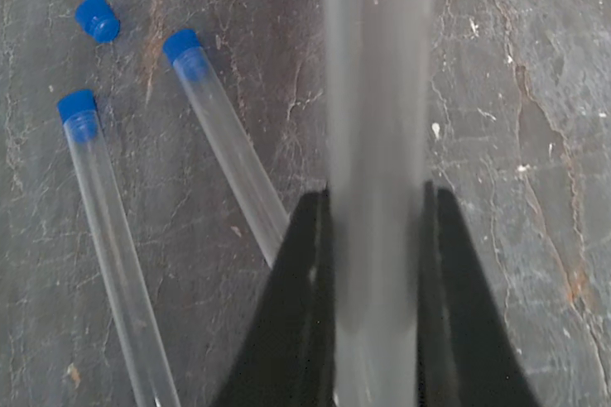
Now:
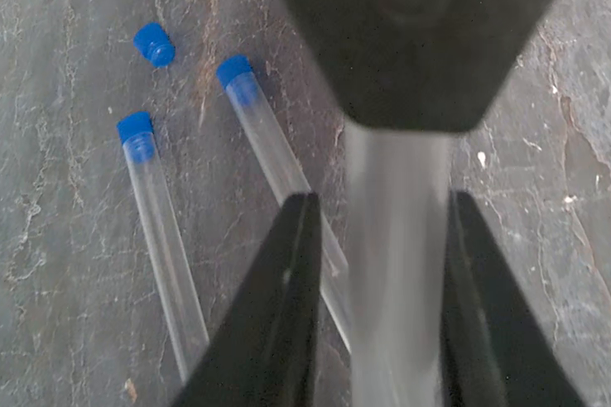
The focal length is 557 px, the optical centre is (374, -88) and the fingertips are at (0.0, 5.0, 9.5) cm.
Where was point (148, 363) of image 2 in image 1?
[92, 347]
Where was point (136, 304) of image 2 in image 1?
[79, 288]
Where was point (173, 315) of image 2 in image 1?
[117, 297]
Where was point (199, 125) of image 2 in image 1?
[146, 102]
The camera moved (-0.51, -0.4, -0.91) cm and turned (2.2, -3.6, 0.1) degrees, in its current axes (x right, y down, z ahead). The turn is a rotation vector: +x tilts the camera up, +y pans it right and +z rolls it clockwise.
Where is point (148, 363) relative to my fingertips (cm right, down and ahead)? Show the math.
Match in image 1: (92, 347)
Lens distortion: small
With the camera's turn undone = (92, 347) rotated by (-2.2, 3.6, -0.1) degrees = (128, 369)
Shift in x = 128 - 148 = -20 px
Pixels from centre = 128 - 374 = -246 px
Depth = (focal length * move right - pixels from centre * move ahead) / shift = (557 * (-0.51) - (-246) * (-0.91)) / (-20) = (-284.07 - 223.86) / (-20) = -507.93 / (-20) = 25.4 cm
Right of the camera ~ -10.4 cm
Down from the camera ~ 19.4 cm
From the fingertips = (right, down, depth) - fingertips = (-10.4, 19.4, 25.4) - (0.0, 5.0, 9.5) = (-10.4, 14.4, 15.9) cm
Between the fingers? no
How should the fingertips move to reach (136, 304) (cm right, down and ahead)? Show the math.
Match in image 1: (79, 288)
Lens distortion: small
With the camera's turn undone = (79, 288) rotated by (-2.2, 3.6, -0.1) degrees = (116, 308)
Shift in x = 116 - 136 = -20 px
Pixels from centre = 116 - 374 = -258 px
Depth = (focal length * move right - pixels from centre * move ahead) / shift = (557 * (-0.51) - (-258) * (-0.91)) / (-20) = (-284.07 - 234.78) / (-20) = -518.85 / (-20) = 25.9 cm
Right of the camera ~ -11.1 cm
Down from the camera ~ 17.2 cm
From the fingertips = (right, down, depth) - fingertips = (-11.1, 17.2, 25.9) - (0.0, 5.0, 9.5) = (-11.1, 12.2, 16.4) cm
Between the fingers? no
